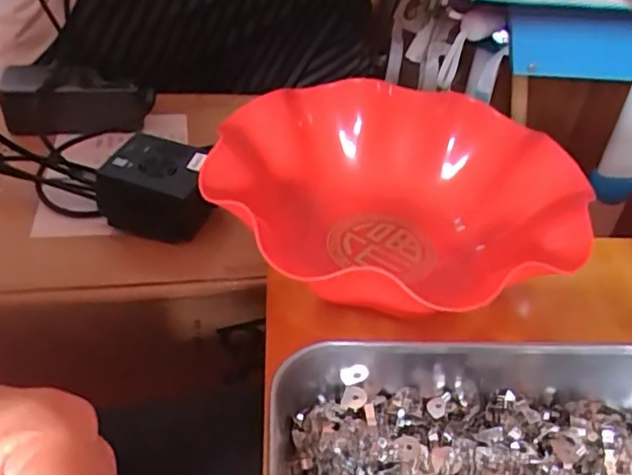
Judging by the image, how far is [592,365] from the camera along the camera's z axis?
28.5 centimetres

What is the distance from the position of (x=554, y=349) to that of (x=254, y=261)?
0.25 metres

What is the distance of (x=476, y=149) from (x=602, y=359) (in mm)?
191

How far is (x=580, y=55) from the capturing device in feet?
2.04

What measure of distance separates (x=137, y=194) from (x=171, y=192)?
3.0cm

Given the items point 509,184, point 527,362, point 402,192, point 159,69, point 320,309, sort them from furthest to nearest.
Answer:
1. point 159,69
2. point 402,192
3. point 509,184
4. point 320,309
5. point 527,362

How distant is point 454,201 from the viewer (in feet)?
1.38

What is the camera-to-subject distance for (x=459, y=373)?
0.971ft

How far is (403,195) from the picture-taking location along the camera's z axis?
447 millimetres

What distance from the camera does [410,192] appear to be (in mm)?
440

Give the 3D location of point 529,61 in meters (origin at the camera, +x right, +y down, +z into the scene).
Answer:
(0.227, -0.187, 0.634)

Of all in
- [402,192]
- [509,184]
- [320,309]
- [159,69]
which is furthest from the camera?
[159,69]

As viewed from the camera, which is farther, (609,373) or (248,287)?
(248,287)

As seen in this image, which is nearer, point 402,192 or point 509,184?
point 509,184

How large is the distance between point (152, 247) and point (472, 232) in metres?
0.25

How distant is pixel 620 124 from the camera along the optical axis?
688mm

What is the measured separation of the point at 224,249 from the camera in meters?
0.49

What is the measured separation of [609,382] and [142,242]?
1.157 ft

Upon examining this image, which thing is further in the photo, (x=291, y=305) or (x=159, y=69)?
(x=159, y=69)

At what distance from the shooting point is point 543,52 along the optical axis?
0.61 m

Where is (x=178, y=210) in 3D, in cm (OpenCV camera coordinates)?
(-10.8, -2.1, 47.0)

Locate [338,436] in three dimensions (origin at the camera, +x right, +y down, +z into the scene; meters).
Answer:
(0.010, 0.089, 0.268)

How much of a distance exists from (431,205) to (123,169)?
245mm
